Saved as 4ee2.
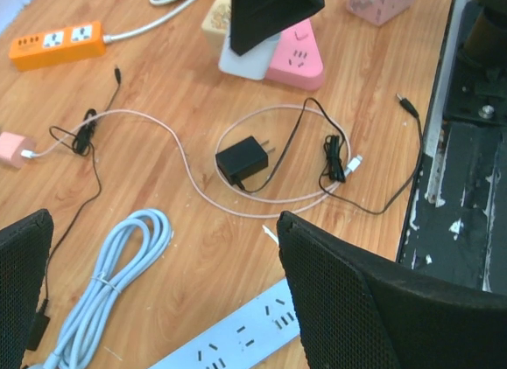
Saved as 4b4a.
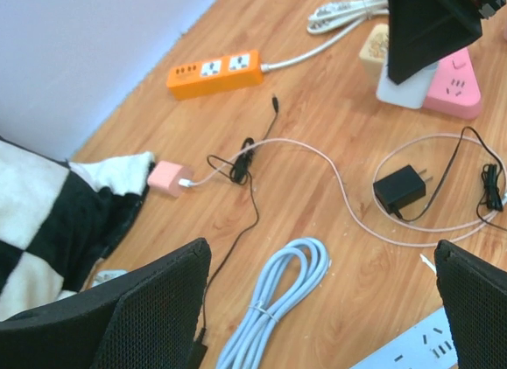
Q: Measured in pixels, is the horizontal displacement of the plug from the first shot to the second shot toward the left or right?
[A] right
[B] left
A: A
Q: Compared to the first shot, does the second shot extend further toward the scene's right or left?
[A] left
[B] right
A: A
